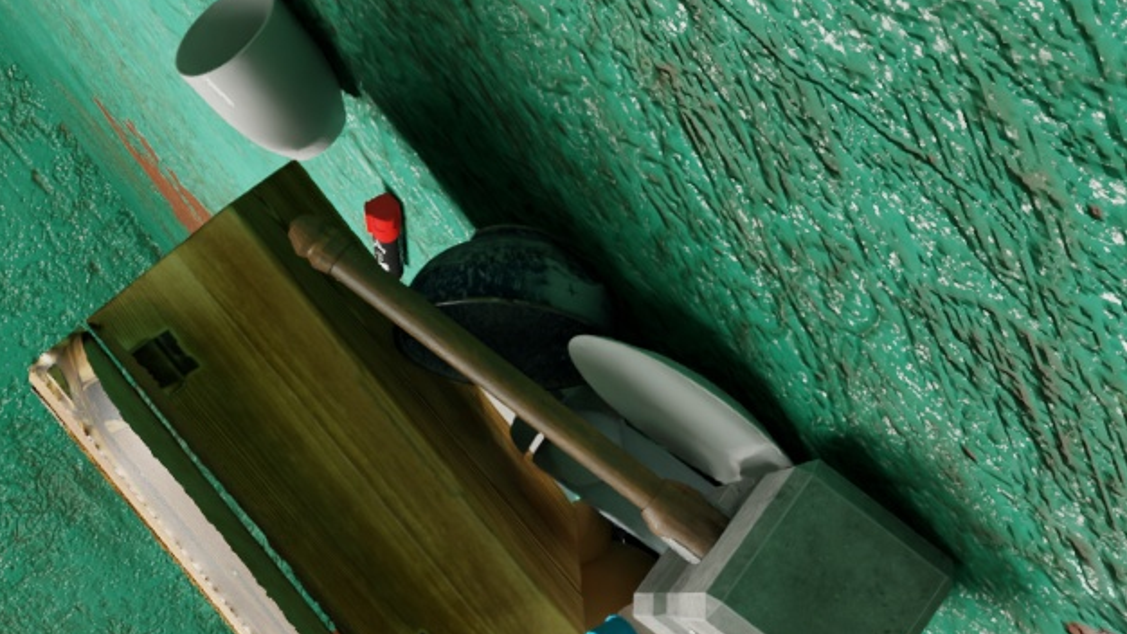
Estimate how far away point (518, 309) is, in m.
0.802
